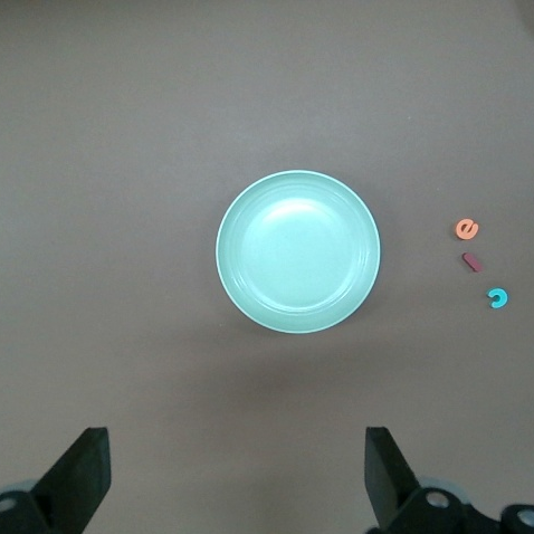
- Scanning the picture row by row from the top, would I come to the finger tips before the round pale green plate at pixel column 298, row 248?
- No
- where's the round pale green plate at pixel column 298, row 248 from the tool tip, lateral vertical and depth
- Right: 5 centimeters / up: 6 centimeters / forward: 38 centimeters
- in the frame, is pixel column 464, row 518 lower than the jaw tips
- Yes
